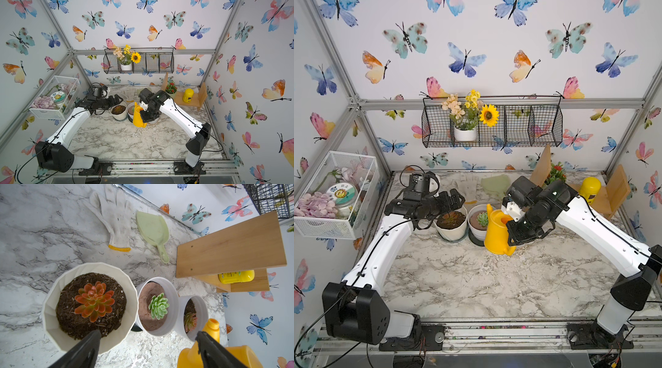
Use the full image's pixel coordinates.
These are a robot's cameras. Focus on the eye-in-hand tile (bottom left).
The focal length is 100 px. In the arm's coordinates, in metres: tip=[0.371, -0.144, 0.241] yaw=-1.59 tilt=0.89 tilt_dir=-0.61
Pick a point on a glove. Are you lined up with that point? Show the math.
Glove: pixel (114, 220)
Where the gripper would land if lowered vertically: (108, 318)
Gap right in the image ≈ 0.008 m
Gap up in the image ≈ 0.265 m
Image right, in the arm's axes = (cos(yaw), sin(yaw)) = (cos(-1.59), sin(-1.59)) = (-0.019, -1.000)
Image up, in the arm's axes = (-sin(yaw), cos(yaw)) = (1.000, -0.019)
Move = gap right × image right + gap up × image up = 0.008 × (-0.019, -1.000) + 0.265 × (1.000, -0.019) = (0.265, -0.013) m
Goal = tip + move = (0.371, -0.144) + (0.265, -0.013) = (0.636, -0.157) m
Distance to move = √(0.265² + (-0.013)²) = 0.265 m
Lined up (within 0.02 m)? 0.265 ≥ 0.02, so no
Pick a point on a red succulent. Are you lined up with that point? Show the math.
Red succulent: pixel (93, 300)
Where the gripper would land if lowered vertically: (108, 318)
Gap right in the image ≈ -0.035 m
Gap up in the image ≈ 0.033 m
Image right, in the arm's axes = (cos(yaw), sin(yaw)) = (cos(-1.59), sin(-1.59)) = (-0.019, -1.000)
Image up, in the arm's axes = (-sin(yaw), cos(yaw)) = (1.000, -0.019)
Move = gap right × image right + gap up × image up = -0.035 × (-0.019, -1.000) + 0.033 × (1.000, -0.019) = (0.034, 0.034) m
Goal = tip + move = (0.371, -0.144) + (0.034, 0.034) = (0.405, -0.110) m
Distance to move = √(0.034² + 0.034²) = 0.048 m
Lined up (within 0.02 m)? 0.048 ≥ 0.02, so no
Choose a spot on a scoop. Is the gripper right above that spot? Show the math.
Scoop: pixel (152, 230)
Where the gripper would land if lowered vertically: (108, 318)
Gap right in the image ≈ 0.161 m
Gap up in the image ≈ 0.298 m
Image right, in the arm's axes = (cos(yaw), sin(yaw)) = (cos(-1.59), sin(-1.59)) = (-0.019, -1.000)
Image up, in the arm's axes = (-sin(yaw), cos(yaw)) = (1.000, -0.019)
Move = gap right × image right + gap up × image up = 0.161 × (-0.019, -1.000) + 0.298 × (1.000, -0.019) = (0.295, -0.167) m
Goal = tip + move = (0.371, -0.144) + (0.295, -0.167) = (0.666, -0.311) m
Distance to move = √(0.295² + (-0.167)²) = 0.339 m
Lined up (within 0.02 m)? 0.339 ≥ 0.02, so no
